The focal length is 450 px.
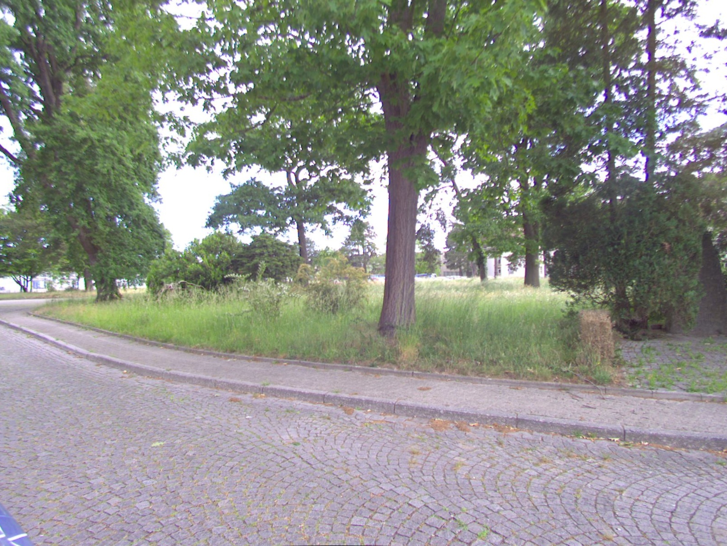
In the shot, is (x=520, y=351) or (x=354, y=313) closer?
(x=520, y=351)

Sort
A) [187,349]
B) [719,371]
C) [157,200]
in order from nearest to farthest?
[719,371]
[187,349]
[157,200]

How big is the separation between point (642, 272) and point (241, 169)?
7863 millimetres

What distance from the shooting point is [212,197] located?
32.5m

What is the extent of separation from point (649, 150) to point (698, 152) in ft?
12.4

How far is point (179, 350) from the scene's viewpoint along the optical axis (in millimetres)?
9343

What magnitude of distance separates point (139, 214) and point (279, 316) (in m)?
16.0

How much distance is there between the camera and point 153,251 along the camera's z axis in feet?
90.4

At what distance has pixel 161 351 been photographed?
9.42 metres

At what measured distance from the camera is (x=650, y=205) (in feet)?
29.7

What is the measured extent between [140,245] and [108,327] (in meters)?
14.4

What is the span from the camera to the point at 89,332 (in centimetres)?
1329

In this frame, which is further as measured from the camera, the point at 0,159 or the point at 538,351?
the point at 0,159

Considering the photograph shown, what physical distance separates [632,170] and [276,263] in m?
14.0

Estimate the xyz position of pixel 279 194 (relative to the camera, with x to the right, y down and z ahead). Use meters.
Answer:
(-4.88, -4.41, 25.88)

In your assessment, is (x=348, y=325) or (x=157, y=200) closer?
(x=348, y=325)

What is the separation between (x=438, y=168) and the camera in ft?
20.4

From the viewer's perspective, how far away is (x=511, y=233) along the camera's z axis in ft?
128

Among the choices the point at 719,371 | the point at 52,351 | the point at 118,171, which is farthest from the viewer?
the point at 118,171

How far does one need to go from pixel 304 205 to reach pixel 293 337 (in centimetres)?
1733

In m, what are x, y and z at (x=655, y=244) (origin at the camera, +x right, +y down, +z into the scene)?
(5.72, -0.54, 9.22)

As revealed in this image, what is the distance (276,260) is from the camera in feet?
65.1

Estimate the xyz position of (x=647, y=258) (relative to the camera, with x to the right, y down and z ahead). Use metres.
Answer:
(5.55, -0.28, 9.21)
